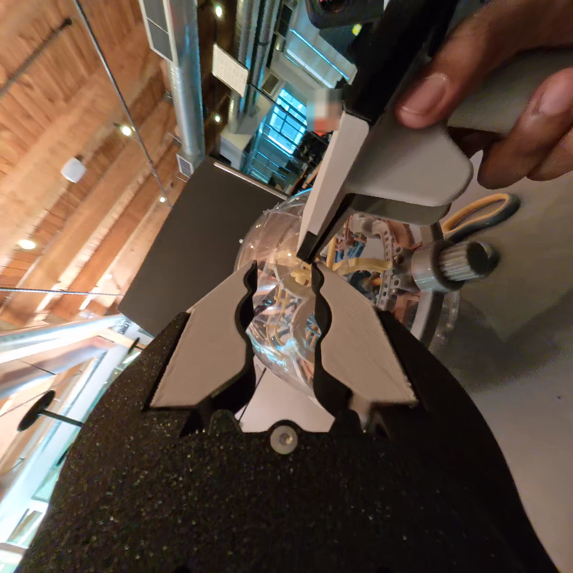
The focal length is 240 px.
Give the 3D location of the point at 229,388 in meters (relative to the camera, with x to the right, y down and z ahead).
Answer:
(-0.016, 0.028, 0.067)

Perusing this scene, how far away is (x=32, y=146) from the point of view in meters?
2.65

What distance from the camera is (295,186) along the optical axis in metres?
3.85

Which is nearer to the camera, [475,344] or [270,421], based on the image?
[475,344]

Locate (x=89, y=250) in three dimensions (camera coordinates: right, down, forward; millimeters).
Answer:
(-3831, -705, 4672)

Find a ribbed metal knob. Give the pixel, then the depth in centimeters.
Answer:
[459, 263], 12.0 centimeters

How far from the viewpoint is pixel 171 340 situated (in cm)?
8.1

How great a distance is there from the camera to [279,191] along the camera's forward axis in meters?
0.58

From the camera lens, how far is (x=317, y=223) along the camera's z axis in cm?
11.7

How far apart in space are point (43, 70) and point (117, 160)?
1.65 meters

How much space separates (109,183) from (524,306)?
16.895 feet

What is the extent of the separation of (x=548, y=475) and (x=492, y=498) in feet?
0.48

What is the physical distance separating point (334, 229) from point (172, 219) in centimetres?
58.7

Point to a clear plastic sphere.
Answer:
(269, 229)

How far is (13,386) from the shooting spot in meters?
3.00

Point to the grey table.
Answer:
(511, 387)

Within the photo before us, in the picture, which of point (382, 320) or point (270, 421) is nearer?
point (382, 320)

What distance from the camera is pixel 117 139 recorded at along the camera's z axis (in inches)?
148.01

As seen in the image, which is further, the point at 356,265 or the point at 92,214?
the point at 92,214

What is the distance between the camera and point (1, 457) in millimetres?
4465
